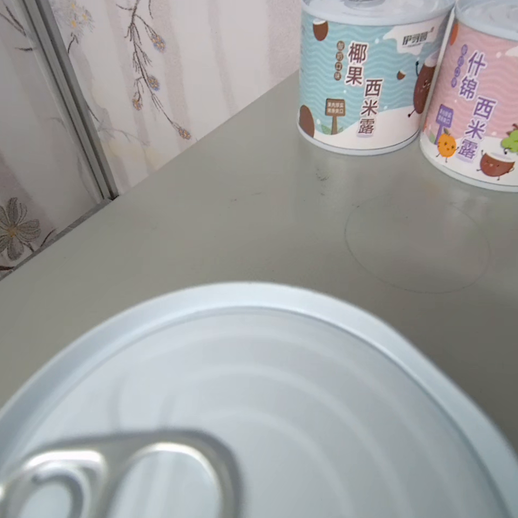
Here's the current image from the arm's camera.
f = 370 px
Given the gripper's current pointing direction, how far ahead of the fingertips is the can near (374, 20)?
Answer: About 129 millimetres.
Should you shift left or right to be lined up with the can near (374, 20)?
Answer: Right.
